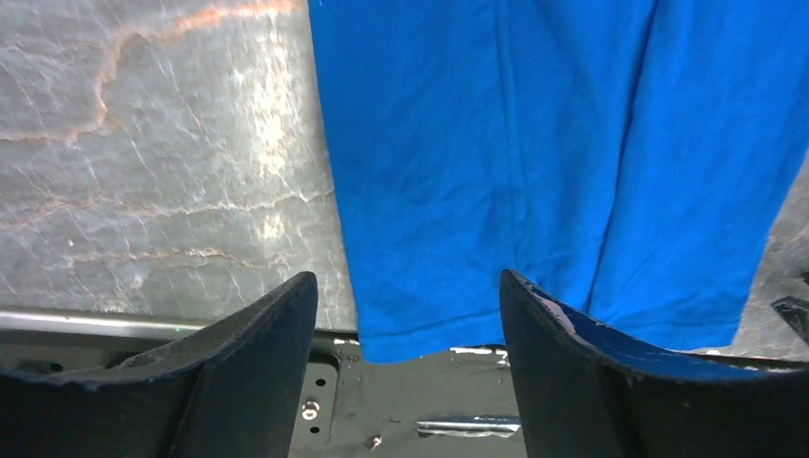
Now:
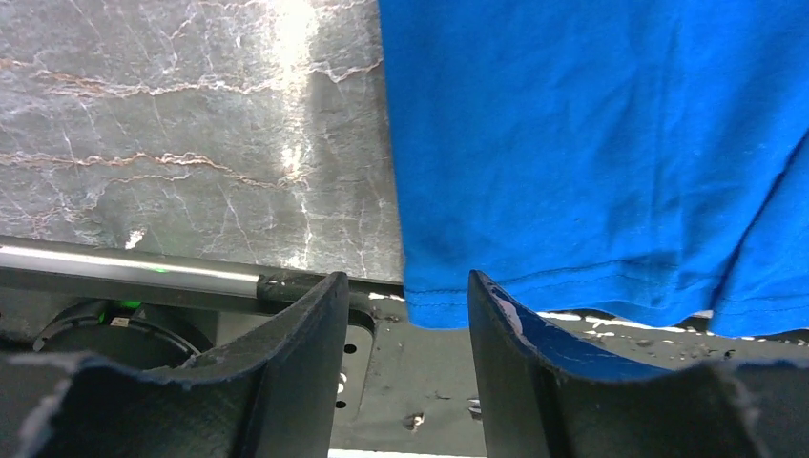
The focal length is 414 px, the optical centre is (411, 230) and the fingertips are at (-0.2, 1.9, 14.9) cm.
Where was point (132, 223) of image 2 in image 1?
[164, 297]
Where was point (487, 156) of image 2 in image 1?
[406, 241]
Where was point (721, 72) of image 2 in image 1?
[547, 186]
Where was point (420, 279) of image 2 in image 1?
[369, 327]
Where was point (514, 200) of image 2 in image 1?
[428, 270]
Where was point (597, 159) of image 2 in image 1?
[480, 240]
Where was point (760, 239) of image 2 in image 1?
[601, 287]
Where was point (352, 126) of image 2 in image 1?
[317, 227]
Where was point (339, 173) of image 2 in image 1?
[309, 257]
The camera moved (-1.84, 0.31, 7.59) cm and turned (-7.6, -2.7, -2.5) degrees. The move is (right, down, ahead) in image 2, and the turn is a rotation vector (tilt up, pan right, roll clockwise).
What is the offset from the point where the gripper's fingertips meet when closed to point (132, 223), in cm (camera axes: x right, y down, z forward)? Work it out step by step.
Same point in image 1: (164, 297)
Lens distortion: small
Corrected for the turn = (164, 297) rotated by (7.6, 2.7, 2.5) degrees = (191, 231)
Parallax in x = 191 − 132 = 59 px
Pixels from centre = 191 − 411 = -220 px
Depth = (focal length × move right − pixels from centre × move ahead) ÷ parallax = (414 × (-1.84) − (-220) × 7.59) ÷ 59 = (-761.76 − (-1669.8)) ÷ 59 = 908.04 ÷ 59 = 15.4 cm
Right of the camera = (x − centre x) × depth ÷ focal length = (132 − 411) × 15.4 ÷ 414 = -10.4 cm
Down from the camera = (y − centre y) × depth ÷ focal length = (223 − 230) × 15.4 ÷ 414 = -0.3 cm
Offset = (right, down, depth) − fingertips = (-10.4, -0.3, 15.4) − (-0.2, 1.9, 14.9) = (-10.2, -2.2, 0.5) cm
Would closing now pinch that exact spot? no
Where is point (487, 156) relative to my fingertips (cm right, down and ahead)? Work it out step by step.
Same point in image 1: (406, 241)
Lens distortion: small
Corrected for the turn = (406, 241) rotated by (7.6, 2.7, 2.5) degrees = (426, 186)
Parallax in x = 426 − 487 = -61 px
Pixels from centre = 426 − 411 = 15 px
Depth = (focal length × move right − pixels from centre × move ahead) ÷ parallax = (414 × (-1.84) − 15 × 7.59) ÷ (-61) = (-761.76 − 113.85) ÷ (-61) = -875.61 ÷ (-61) = 14.4 cm
Right of the camera = (x − centre x) × depth ÷ focal length = (487 − 411) × 14.4 ÷ 414 = 2.6 cm
Down from the camera = (y − centre y) × depth ÷ focal length = (156 − 230) × 14.4 ÷ 414 = -2.6 cm
Offset = (right, down, depth) − fingertips = (2.6, -2.6, 14.4) − (-0.2, 1.9, 14.9) = (2.8, -4.5, -0.5) cm
Would closing now pinch that exact spot? no
